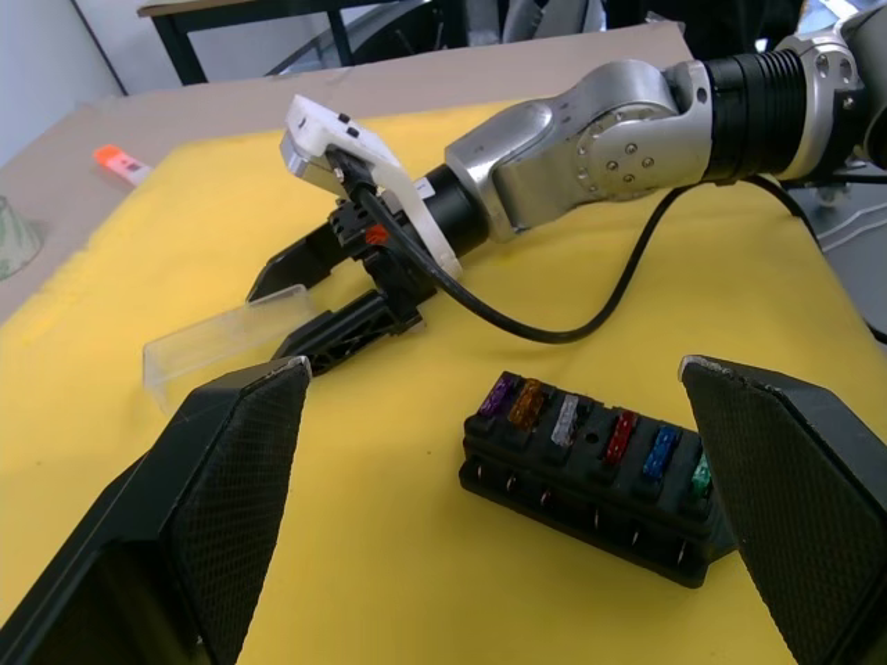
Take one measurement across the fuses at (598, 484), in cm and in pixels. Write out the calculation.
True size ≈ 4.7 cm
Edge pixels: (575, 536), (631, 411)
Size in the image = sqrt((631 - 575)^2 + (536 - 411)^2) = 137 px
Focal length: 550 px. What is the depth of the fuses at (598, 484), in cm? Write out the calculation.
Distance from the camera = focal length * true size / size in the image = 550 * 4.7 / 137 = 18.9 cm
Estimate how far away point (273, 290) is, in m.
0.312
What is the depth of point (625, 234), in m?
0.313
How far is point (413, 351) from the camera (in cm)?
27.9
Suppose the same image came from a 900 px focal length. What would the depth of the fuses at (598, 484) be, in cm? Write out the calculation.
Distance from the camera = focal length * true size / size in the image = 900 * 4.7 / 137 = 30.9 cm
